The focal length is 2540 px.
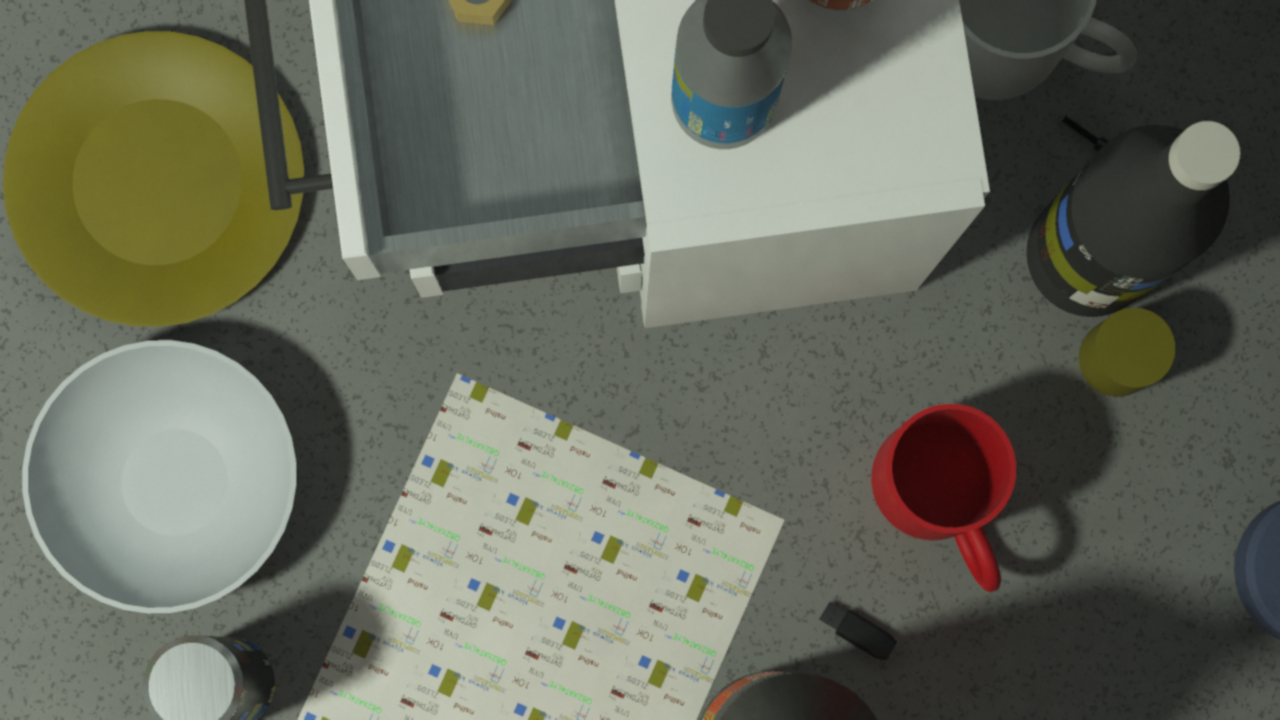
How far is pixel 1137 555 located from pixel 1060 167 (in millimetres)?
234

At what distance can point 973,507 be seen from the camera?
1.478 metres

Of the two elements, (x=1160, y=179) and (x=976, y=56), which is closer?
(x=1160, y=179)

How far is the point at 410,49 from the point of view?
1313 millimetres

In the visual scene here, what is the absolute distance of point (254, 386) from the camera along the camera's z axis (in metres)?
1.435

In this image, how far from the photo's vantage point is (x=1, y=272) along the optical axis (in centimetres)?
149.3

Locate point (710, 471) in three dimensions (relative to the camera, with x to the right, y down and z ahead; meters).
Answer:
(0.041, 0.065, 1.483)

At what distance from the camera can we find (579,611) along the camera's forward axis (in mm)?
1473

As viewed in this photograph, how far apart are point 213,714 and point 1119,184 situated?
544 mm

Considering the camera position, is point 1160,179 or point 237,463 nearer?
point 1160,179

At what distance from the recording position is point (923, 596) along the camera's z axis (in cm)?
147.6

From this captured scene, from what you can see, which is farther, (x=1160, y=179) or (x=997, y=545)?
(x=997, y=545)

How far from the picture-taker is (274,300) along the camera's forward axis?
149.3 centimetres

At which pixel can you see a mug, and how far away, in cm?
[1030,36], 151.1 cm

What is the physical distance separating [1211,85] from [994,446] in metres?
0.267

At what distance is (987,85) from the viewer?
147.8 centimetres

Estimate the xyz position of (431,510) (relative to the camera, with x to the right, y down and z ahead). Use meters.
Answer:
(-0.122, 0.088, 1.479)

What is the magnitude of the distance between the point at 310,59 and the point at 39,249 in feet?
0.638
